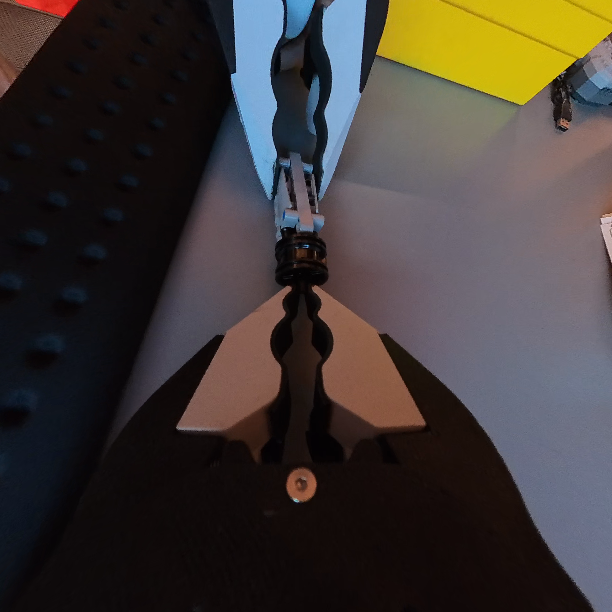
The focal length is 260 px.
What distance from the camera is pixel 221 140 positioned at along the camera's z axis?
7.07 inches

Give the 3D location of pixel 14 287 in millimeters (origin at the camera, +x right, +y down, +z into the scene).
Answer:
(-121, -7, 107)

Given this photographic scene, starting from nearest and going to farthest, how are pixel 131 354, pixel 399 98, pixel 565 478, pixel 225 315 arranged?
1. pixel 131 354
2. pixel 225 315
3. pixel 565 478
4. pixel 399 98

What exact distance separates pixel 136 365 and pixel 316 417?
0.316 ft

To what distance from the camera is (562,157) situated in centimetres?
28.4

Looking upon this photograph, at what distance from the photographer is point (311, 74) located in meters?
0.171

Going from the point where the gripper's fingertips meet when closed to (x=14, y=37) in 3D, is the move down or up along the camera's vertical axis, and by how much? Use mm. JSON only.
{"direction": "up", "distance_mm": 255}

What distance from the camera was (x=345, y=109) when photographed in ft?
0.500

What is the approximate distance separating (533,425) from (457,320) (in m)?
0.084

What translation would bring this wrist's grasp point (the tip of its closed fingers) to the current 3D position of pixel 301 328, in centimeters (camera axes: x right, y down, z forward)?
(-0.1, 2.7, 0.2)

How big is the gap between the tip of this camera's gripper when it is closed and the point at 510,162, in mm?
266

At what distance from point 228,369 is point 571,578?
0.237 metres

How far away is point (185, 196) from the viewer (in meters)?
0.149

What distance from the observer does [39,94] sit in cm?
13.3

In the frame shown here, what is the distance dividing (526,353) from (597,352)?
0.076 metres

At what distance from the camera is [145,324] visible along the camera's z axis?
5.07 inches

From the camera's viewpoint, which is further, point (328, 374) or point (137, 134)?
point (137, 134)

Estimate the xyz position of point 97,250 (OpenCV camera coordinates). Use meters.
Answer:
(-0.097, -0.026, 0.119)

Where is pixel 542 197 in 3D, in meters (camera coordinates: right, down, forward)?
(0.234, -0.107, 0.253)

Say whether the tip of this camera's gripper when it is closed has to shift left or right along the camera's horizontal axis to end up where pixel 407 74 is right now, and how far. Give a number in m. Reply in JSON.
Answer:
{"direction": "right", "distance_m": 0.104}

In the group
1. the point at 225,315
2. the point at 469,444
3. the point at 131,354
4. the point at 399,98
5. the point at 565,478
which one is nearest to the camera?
the point at 469,444

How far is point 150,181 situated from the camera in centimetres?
13.6

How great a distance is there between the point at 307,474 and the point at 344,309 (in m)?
0.068

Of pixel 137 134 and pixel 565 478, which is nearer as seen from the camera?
pixel 137 134

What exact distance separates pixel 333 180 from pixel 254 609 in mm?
212

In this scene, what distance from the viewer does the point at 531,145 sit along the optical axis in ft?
0.906
